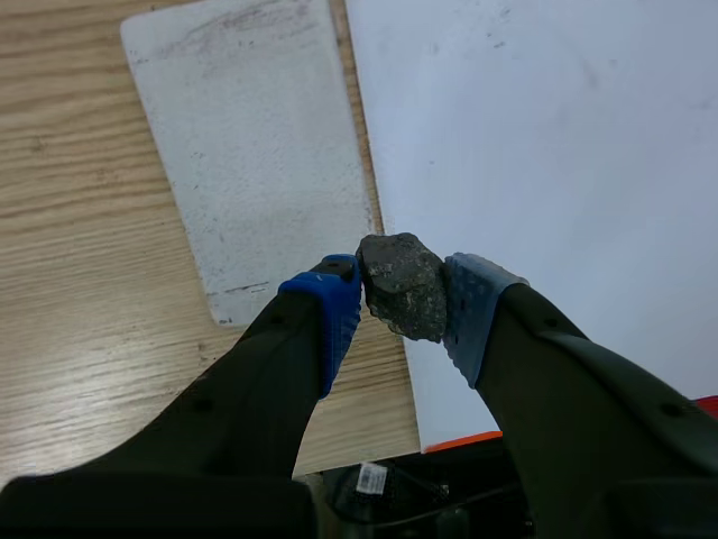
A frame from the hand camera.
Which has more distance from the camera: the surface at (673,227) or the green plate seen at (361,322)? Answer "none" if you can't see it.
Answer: none
Give me the range from the camera to the white rectangular streak plate seen at (252,147). Answer "none" if you can't see it.
Answer: 134 mm
